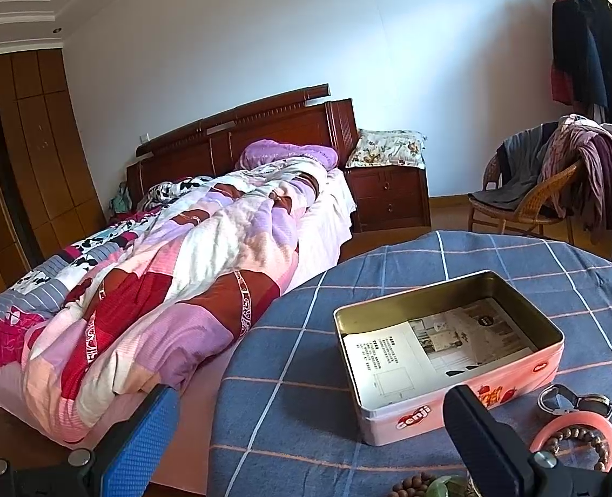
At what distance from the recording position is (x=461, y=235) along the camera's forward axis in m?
0.521

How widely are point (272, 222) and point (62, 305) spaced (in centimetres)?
78.2

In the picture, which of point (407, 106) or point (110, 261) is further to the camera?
point (407, 106)

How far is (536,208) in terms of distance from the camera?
3.148 feet

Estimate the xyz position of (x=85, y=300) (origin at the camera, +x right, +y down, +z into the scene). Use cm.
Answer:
(-65.7, 13.3, 82.4)

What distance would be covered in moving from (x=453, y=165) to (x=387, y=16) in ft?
4.060

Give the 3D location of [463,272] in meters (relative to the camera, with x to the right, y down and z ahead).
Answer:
(0.222, 0.029, 0.432)

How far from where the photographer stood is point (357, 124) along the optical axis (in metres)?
2.318

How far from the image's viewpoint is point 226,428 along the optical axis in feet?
0.869

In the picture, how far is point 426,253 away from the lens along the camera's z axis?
48.7cm

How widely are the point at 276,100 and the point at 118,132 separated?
65.43 inches

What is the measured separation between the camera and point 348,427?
24.8 centimetres

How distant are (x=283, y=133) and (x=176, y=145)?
0.954 meters

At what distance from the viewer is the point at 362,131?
7.396ft

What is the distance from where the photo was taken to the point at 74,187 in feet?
9.006

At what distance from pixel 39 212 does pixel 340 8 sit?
9.852 ft

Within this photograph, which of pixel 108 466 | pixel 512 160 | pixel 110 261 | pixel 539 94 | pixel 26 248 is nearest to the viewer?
pixel 108 466

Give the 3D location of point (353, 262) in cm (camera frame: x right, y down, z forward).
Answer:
(7.3, 2.2, 50.8)

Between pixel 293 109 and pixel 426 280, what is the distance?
6.900 feet

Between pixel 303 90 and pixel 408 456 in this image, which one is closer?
pixel 408 456

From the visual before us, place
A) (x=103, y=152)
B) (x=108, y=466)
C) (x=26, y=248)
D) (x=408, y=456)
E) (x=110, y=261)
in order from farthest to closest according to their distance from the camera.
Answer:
(x=103, y=152), (x=26, y=248), (x=110, y=261), (x=408, y=456), (x=108, y=466)

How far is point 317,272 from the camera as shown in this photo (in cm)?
115.1

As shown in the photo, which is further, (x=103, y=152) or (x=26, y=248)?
(x=103, y=152)
